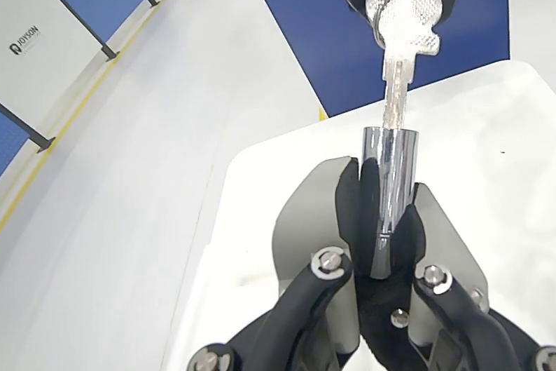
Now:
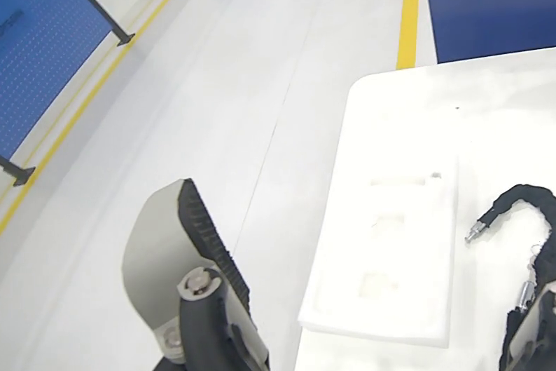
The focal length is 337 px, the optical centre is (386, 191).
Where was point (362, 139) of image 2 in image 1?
[237, 225]
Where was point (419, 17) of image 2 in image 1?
hidden
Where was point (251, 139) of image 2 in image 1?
[176, 229]
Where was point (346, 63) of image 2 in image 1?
[269, 131]
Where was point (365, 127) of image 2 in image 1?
[242, 208]
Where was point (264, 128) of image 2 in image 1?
[189, 214]
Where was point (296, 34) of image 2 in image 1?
[217, 110]
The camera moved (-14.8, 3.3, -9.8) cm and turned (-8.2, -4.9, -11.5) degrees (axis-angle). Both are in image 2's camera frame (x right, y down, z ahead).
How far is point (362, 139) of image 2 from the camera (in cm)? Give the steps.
In image 1: (237, 225)
Lens distortion: small
Corrected for the turn = (237, 225) rotated by (8.2, 4.9, 11.5) degrees = (271, 150)
Shift in x = 271 - 362 = -91 px
Pixels from centre = 271 - 386 = -115 px
Depth = (focal length × move right - pixels from centre × move ahead) / shift = (337 × (-14.8) - (-115) × (-9.8)) / (-91) = (-4987.6 - 1127) / (-91) = -6114.6 / (-91) = 67.2 cm
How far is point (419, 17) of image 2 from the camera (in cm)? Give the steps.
In image 1: hidden, so can't triangulate
Depth by eye ≈ 192.9 cm
